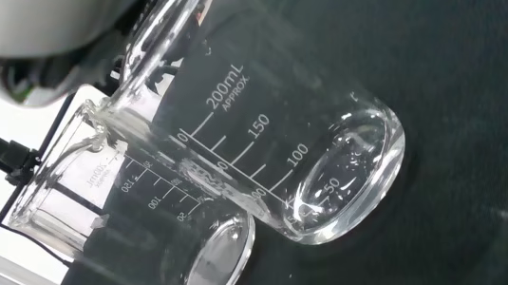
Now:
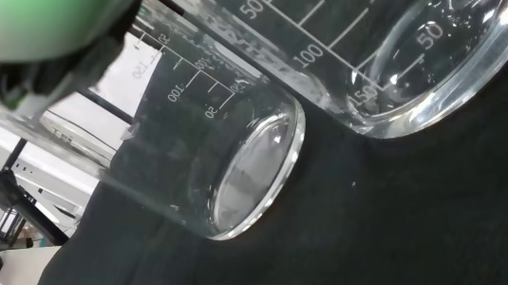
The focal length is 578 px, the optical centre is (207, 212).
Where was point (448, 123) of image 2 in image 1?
[348, 236]
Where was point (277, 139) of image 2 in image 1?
[235, 236]
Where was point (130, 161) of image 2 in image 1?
[120, 256]
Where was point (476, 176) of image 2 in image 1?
[365, 273]
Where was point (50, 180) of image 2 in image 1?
[1, 260]
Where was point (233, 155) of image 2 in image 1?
[199, 249]
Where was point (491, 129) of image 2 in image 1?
[373, 243]
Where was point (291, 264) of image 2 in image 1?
out of view
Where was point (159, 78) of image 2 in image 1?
[142, 192]
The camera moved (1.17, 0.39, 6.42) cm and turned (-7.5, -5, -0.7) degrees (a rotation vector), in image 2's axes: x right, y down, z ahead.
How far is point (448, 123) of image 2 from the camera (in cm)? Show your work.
Match in image 1: (348, 236)
Lens distortion: small
Corrected for the turn = (348, 236) rotated by (7.5, 5, 0.7) degrees = (403, 162)
Disparity in x = 403 - 448 = -45 px
Pixels from centre = 403 - 207 = 196 px
Depth = (focal length * move right - pixels from centre * move ahead) / disparity = (578 * 1.17 - 196 * 6.42) / (-45) = (676.26 - 1258.32) / (-45) = -582.06 / (-45) = 12.9 cm
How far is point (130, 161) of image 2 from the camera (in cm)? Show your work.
Match in image 1: (120, 256)
Lens distortion: small
Corrected for the turn = (120, 256) rotated by (7.5, 5, 0.7) degrees = (171, 179)
Disparity in x = 171 - 130 = 41 px
Pixels from centre = 171 - 207 = -36 px
Depth = (focal length * move right - pixels from centre * move ahead) / disparity = (578 * 1.17 - (-36) * 6.42) / 41 = (676.26 - (-231.12)) / 41 = 907.38 / 41 = 22.1 cm
